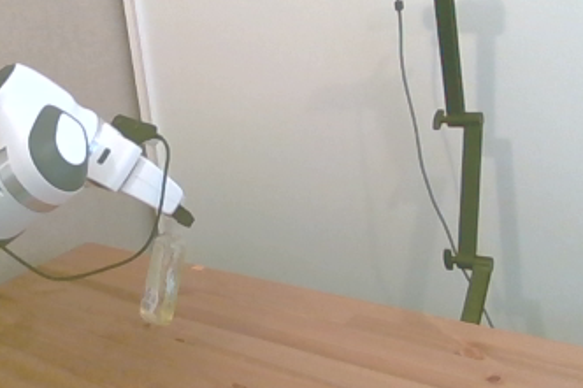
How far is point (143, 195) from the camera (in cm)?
84.1
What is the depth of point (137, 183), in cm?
83.8
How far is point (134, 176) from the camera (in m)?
0.839
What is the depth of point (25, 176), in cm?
74.0
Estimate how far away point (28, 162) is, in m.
0.735
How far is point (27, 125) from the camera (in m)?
0.753
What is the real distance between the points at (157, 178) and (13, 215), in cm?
17.8
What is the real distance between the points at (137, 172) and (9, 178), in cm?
16.0
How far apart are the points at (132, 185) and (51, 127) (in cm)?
13.6
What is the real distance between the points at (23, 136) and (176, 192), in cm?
20.8
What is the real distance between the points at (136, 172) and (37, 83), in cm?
15.5
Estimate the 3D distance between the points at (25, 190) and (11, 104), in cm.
9.9
